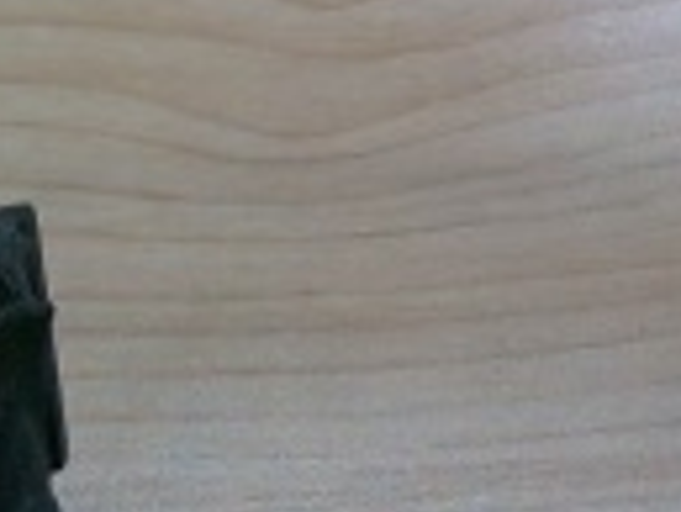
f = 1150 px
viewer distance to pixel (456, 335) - 135 millimetres
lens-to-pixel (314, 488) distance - 125 millimetres
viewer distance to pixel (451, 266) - 141 millimetres
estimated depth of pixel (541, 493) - 122 millimetres
